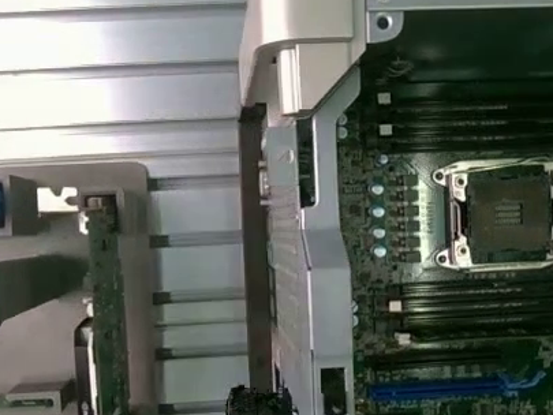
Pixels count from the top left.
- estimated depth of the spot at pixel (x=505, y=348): 37.4 cm.
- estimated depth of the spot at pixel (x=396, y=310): 34.9 cm.
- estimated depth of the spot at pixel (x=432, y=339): 36.7 cm.
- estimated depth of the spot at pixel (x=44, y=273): 32.5 cm.
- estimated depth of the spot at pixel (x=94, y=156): 36.8 cm.
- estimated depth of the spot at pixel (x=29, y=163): 36.3 cm.
